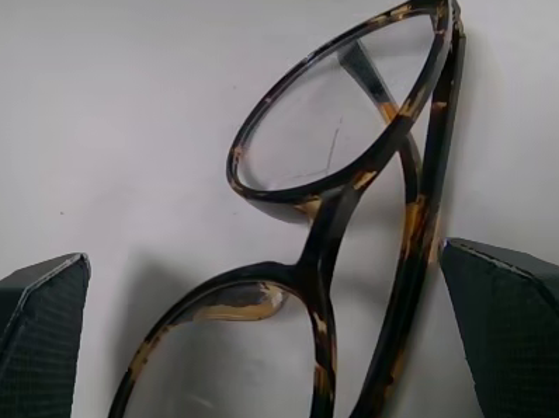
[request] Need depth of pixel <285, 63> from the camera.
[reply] Its depth is about 5.8 inches.
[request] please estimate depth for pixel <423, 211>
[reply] About 4.5 inches.
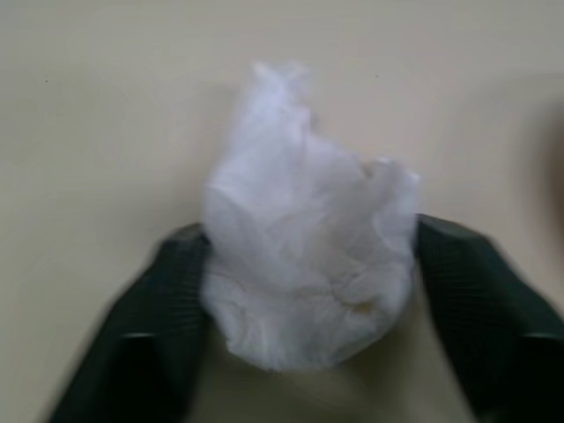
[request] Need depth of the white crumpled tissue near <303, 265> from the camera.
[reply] Its depth is about 3.2 inches.
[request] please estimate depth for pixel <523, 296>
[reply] About 2.5 inches.
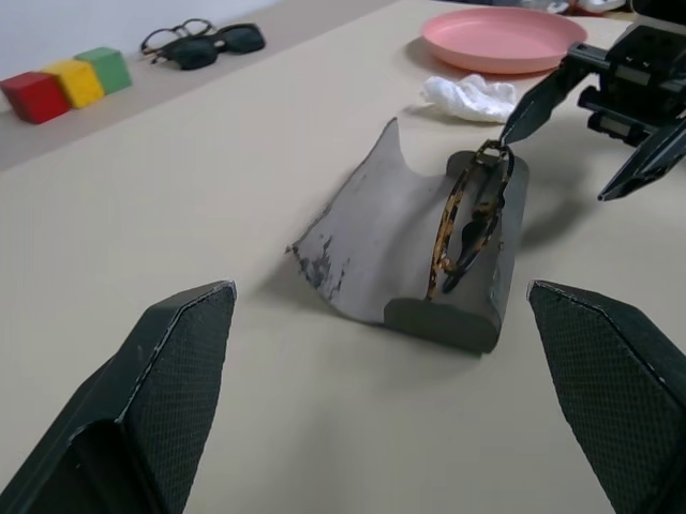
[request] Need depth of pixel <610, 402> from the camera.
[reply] Its depth is about 2.8 inches.
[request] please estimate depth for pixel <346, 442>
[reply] About 7.2 inches.
